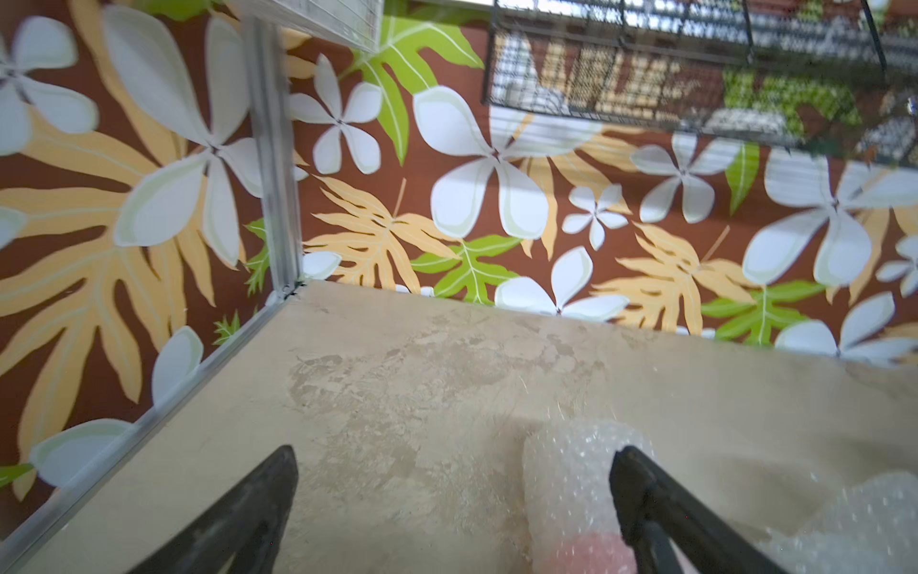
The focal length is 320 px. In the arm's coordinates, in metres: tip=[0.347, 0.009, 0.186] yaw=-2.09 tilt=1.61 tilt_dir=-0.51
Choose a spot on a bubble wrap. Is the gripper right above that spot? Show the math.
Bubble wrap: at (569, 453)
Spot straight below the gripper: below the picture
Error right in the picture ≈ 0.088 m
Error up in the picture ≈ 0.087 m
Picture right, in the arm's axes = (cos(yaw), sin(yaw)) = (cos(-2.09), sin(-2.09)) = (-0.496, -0.868)
Picture up, in the arm's axes = (-sin(yaw), cos(yaw)) = (0.868, -0.496)
Move = error right × picture right + error up × picture up = 0.088 × (-0.496, -0.868) + 0.087 × (0.868, -0.496) = (0.032, -0.120) m
Goal = tip + move = (0.347, 0.009) + (0.032, -0.120) = (0.379, -0.111) m
Length of the move = √(0.032² + (-0.120)²) = 0.124 m
Lined up (within 0.02 m)? 0.124 ≥ 0.02, so no
